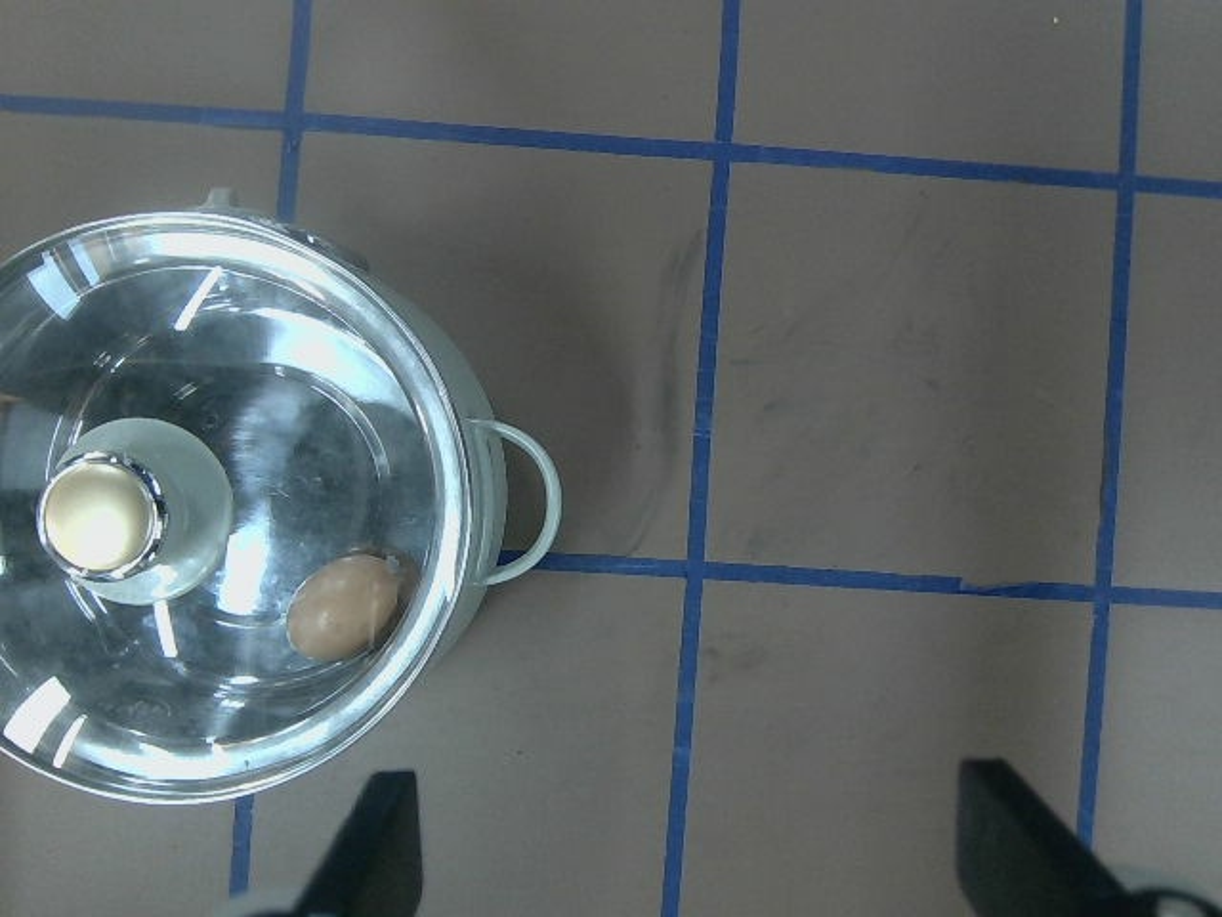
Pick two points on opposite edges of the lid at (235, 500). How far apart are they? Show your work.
Real size ≈ 23.7 cm
Edge pixels: (235, 214), (235, 793)
Apparent size = 793 - 214 = 579 px
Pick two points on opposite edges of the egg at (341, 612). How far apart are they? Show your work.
Real size ≈ 5.3 cm
Edge pixels: (316, 657), (374, 557)
Apparent size = √((374 - 316)² + (657 - 557)²) = 116 px
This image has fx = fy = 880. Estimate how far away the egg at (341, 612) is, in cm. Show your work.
Distance from the camera = focal length × real size / apparent size = 880 × 5.3 / 116 = 40.2 cm
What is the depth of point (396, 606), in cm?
41.3
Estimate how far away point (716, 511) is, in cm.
50.0
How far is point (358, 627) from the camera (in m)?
0.401
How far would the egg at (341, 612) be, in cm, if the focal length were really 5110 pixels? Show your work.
Distance from the camera = focal length × real size / apparent size = 5110 × 5.3 / 116 = 233.5 cm
